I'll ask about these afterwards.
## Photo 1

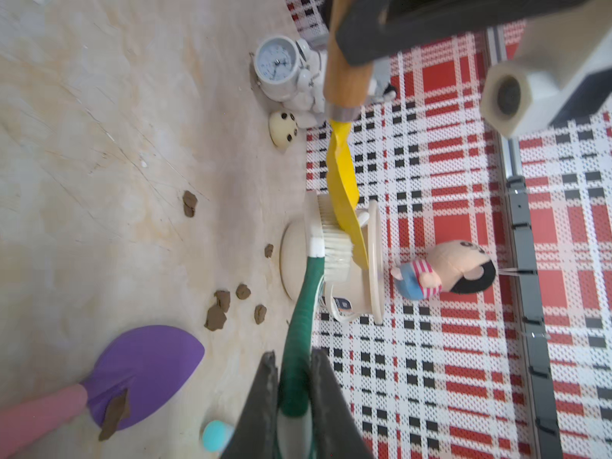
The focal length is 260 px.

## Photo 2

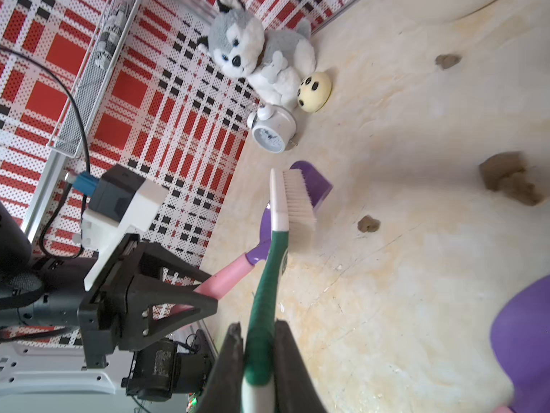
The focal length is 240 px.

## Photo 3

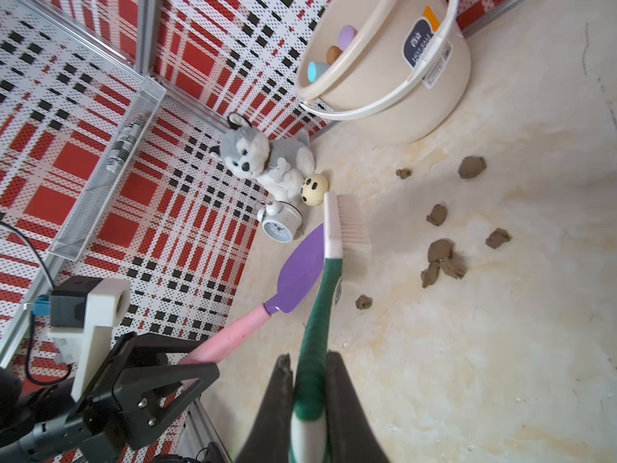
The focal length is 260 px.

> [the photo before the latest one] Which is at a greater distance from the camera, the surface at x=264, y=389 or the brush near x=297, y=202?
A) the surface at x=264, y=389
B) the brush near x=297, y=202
B)
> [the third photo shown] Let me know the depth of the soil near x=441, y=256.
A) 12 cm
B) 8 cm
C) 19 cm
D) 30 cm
D)
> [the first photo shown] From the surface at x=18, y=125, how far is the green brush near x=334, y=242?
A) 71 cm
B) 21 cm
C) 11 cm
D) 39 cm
B)
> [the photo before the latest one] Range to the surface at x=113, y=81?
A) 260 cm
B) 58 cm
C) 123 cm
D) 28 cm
B)
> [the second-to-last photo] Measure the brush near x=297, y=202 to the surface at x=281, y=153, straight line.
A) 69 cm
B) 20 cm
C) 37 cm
C)
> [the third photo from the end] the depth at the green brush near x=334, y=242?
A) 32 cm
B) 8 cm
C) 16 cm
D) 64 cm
C)
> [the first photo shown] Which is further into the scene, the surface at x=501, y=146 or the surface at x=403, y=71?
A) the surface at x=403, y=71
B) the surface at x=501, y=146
A)
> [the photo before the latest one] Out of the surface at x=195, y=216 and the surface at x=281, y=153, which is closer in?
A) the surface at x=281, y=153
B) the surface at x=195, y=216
A)
